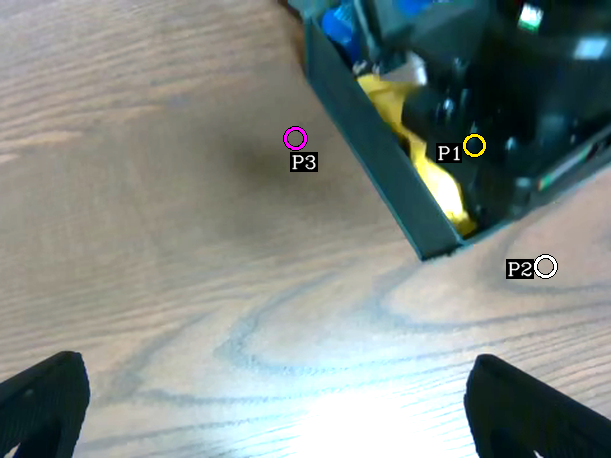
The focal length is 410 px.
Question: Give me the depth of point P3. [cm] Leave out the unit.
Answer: 34.6

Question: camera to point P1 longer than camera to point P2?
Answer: no

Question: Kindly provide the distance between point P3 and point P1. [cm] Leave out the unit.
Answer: 19.7

